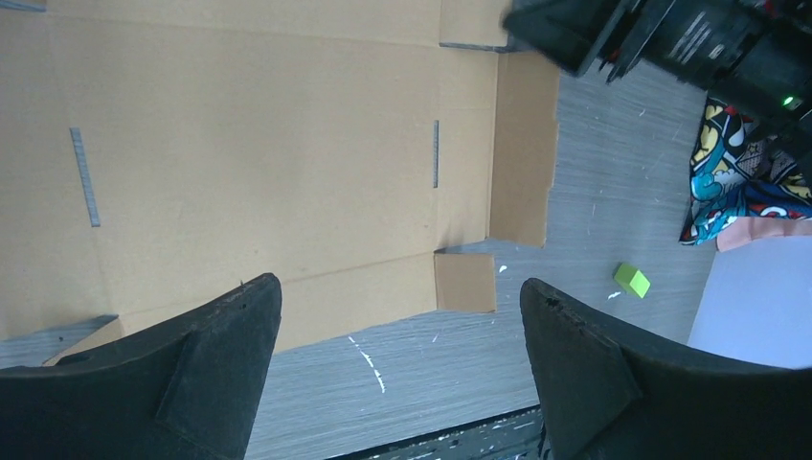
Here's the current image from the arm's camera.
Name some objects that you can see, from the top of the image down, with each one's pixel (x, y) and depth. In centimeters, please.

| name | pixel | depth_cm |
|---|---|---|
| flattened cardboard box | [158, 158] | 26.3 |
| colorful patterned fabric | [732, 177] | 61.6 |
| green cube | [627, 276] | 56.2 |

